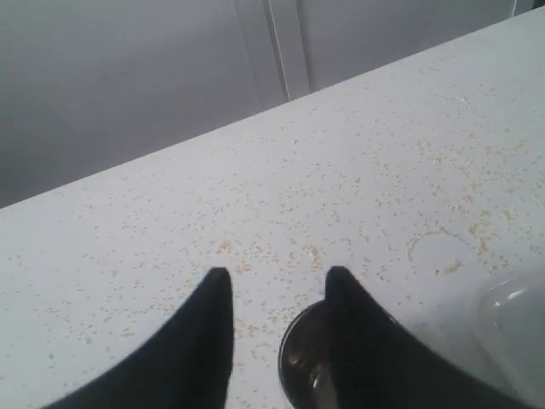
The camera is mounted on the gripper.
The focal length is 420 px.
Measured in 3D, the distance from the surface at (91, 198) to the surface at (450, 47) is 429 millimetres.
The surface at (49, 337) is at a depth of 337 millimetres.
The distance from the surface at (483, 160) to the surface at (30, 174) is 887 millimetres.
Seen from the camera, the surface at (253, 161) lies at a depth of 424 millimetres.
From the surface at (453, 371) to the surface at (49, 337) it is 349 millimetres.
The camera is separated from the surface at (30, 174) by 909 millimetres.
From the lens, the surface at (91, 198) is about 437 millimetres away.
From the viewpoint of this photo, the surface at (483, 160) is 365 millimetres away.
